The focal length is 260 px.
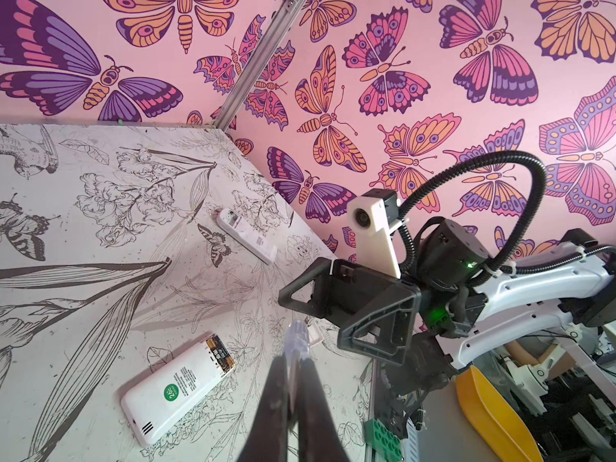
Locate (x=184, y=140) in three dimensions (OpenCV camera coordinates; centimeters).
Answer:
(-30.6, -20.7, 61.6)

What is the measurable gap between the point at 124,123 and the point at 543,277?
2.548 feet

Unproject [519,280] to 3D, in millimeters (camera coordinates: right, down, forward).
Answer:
(287, 63, 375)

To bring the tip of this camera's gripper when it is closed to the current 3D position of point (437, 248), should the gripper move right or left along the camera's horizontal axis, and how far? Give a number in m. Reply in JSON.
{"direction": "right", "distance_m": 0.152}

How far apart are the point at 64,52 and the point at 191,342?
446 mm

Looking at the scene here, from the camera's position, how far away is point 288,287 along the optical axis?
0.269 m

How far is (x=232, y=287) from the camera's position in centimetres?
44.5

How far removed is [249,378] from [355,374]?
0.842ft

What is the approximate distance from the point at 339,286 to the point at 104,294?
282 millimetres

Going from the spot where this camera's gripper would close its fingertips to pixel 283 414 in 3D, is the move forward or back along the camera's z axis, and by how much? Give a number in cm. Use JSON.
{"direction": "back", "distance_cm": 2.6}

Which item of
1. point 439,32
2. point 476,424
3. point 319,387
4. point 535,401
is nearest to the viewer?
point 319,387

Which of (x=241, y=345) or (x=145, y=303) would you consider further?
(x=241, y=345)

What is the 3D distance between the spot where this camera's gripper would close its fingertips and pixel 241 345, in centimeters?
33.2

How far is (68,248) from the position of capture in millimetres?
301

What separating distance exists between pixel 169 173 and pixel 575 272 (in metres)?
0.680

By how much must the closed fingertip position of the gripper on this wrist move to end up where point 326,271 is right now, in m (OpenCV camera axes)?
(0.026, -0.005, 0.210)

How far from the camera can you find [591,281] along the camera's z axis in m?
0.374

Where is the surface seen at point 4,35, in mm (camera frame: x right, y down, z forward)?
(-386, -233, 300)

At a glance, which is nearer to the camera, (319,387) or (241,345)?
(319,387)

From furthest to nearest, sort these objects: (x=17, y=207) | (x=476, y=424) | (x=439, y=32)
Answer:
(x=476, y=424), (x=439, y=32), (x=17, y=207)

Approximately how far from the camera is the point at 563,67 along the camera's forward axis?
0.595m

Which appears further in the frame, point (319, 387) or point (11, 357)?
point (11, 357)

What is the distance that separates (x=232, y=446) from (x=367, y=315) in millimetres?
236

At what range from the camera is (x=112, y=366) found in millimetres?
266

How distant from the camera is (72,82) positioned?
1.319 ft

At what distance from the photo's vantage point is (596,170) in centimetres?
63.6

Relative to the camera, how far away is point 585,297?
1.292ft
